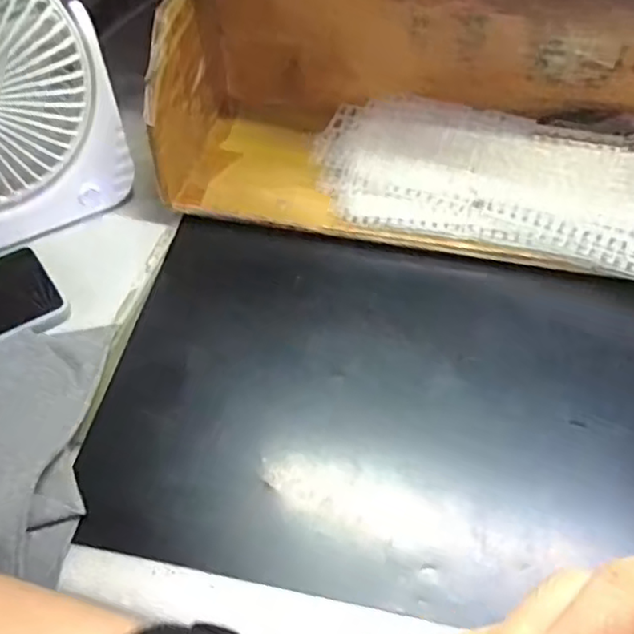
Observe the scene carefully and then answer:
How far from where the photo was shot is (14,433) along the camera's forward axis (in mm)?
379

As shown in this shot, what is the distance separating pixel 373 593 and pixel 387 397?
0.126 metres

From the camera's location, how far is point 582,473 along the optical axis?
370mm

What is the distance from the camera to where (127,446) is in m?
0.384

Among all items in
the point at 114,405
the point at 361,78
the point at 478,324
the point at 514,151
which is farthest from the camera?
the point at 361,78

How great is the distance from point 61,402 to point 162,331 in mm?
84

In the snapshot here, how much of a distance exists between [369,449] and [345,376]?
0.056 metres

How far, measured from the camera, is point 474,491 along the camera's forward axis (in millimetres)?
366

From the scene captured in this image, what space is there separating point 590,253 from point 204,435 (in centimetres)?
28.3

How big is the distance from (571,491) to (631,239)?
0.590ft

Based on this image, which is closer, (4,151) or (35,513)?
(35,513)

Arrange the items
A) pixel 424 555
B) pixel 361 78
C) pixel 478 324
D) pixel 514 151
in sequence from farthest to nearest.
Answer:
pixel 361 78 > pixel 514 151 > pixel 478 324 > pixel 424 555

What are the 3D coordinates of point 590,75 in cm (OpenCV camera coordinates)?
(20.8, -17.9, 52.8)

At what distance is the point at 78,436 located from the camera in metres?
0.386

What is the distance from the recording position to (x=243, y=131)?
1.855 feet

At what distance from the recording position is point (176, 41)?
18.68 inches

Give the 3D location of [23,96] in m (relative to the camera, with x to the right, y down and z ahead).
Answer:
(-0.197, -0.144, 0.447)

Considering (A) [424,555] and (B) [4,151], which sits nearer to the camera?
(A) [424,555]

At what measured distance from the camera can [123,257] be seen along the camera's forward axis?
1.621 ft

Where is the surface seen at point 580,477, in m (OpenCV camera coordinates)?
(0.152, 0.095, 0.369)

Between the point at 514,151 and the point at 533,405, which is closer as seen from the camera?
the point at 533,405

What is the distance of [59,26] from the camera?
43.4 centimetres
